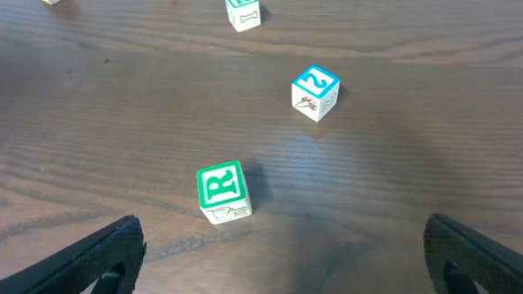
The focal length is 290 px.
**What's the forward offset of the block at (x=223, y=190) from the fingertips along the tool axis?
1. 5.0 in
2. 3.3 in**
2. 3.3 in

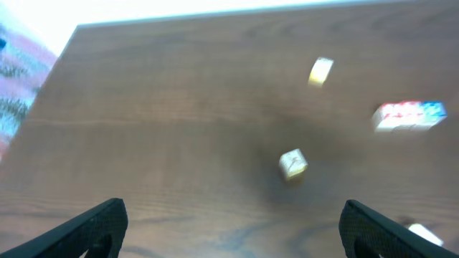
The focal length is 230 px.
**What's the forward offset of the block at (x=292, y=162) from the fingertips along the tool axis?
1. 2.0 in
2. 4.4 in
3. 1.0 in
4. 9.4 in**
4. 9.4 in

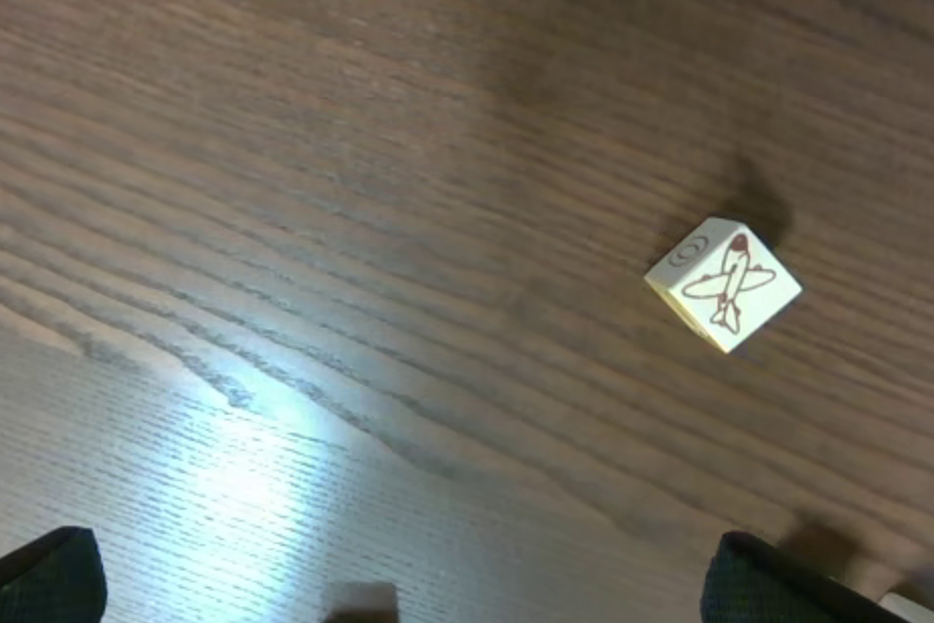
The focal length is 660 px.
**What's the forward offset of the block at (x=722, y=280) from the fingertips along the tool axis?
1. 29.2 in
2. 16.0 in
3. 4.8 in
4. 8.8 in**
3. 4.8 in

